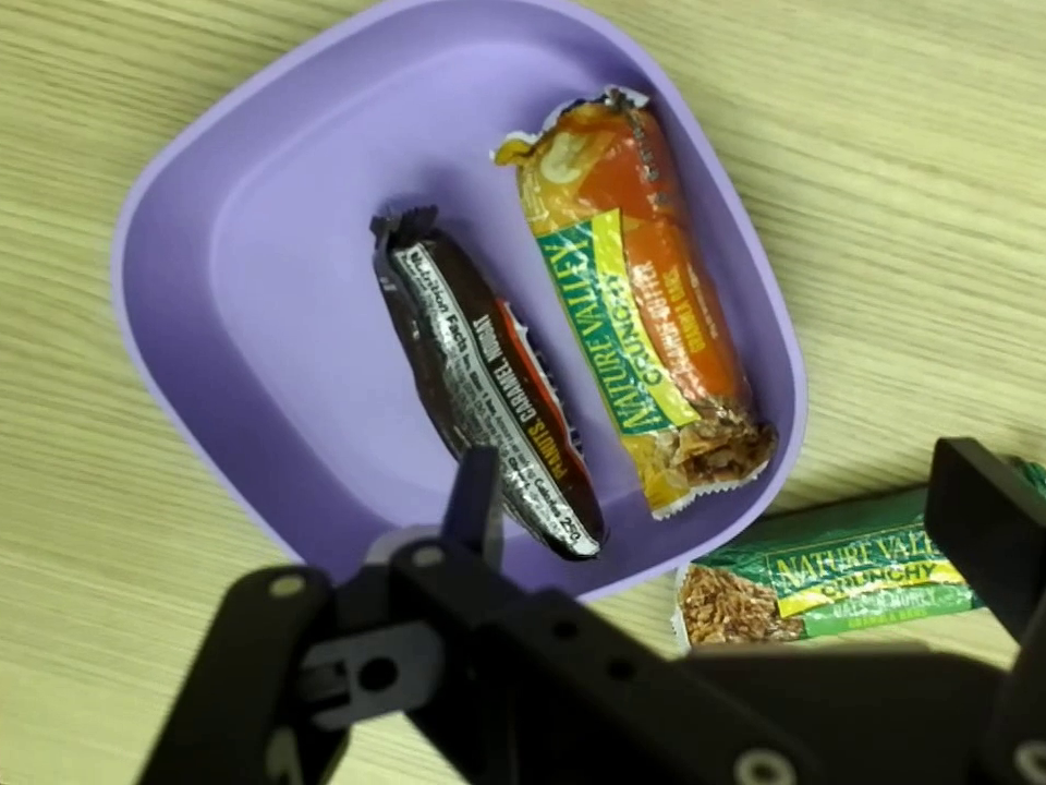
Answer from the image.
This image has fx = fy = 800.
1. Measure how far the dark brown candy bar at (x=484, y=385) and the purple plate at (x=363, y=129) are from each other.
approx. 8.2 centimetres
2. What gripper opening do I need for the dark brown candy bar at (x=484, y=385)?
approx. 3.7 centimetres
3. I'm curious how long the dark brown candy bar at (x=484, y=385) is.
approx. 11.7 centimetres
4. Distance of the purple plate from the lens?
approx. 23.1 centimetres
